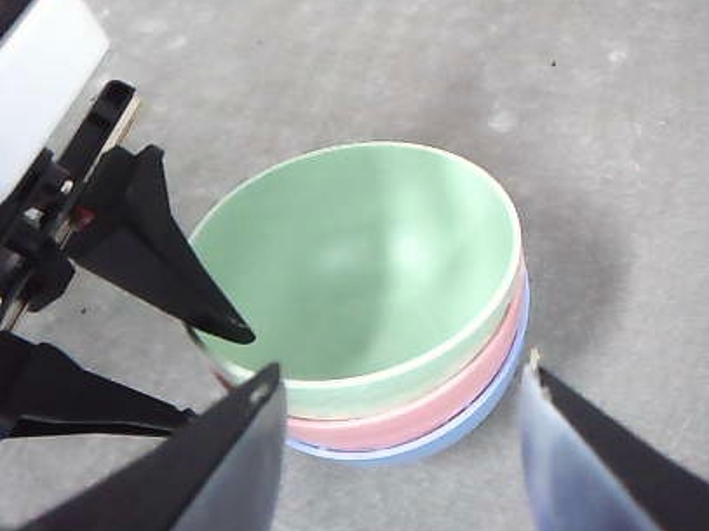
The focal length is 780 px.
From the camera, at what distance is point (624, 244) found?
16.63 inches

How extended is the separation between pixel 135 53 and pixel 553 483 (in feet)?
1.898

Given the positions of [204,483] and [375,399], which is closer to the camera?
[204,483]

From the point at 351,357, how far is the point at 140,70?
333 millimetres

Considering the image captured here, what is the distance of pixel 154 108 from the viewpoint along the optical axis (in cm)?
57.7

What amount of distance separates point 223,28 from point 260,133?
0.394 feet

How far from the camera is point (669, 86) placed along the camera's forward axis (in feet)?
1.540

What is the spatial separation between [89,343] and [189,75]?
0.218m

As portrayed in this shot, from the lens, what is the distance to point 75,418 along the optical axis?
26.0 centimetres

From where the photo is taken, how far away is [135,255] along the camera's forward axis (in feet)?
0.892

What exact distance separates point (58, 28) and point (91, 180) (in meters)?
0.070

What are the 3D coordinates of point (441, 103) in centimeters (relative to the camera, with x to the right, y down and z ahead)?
(5.7, -10.7, 51.0)

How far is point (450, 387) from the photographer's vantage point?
0.298m

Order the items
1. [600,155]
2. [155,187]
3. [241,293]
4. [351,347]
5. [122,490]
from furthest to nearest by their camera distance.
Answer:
[600,155] → [351,347] → [241,293] → [155,187] → [122,490]

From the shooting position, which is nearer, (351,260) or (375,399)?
(375,399)

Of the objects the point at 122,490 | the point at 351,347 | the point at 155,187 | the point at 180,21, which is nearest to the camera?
the point at 122,490

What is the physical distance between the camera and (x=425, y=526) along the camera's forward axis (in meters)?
0.377

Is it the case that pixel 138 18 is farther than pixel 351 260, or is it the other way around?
pixel 138 18

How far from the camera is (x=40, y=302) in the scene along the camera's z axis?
0.889ft

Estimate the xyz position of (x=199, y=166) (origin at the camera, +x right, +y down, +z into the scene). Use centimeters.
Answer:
(-10.4, -6.7, 53.5)

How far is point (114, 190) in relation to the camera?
269 mm

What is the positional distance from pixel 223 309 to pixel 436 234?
0.428 ft

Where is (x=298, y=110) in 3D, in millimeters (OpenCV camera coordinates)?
(-38, -107, 539)
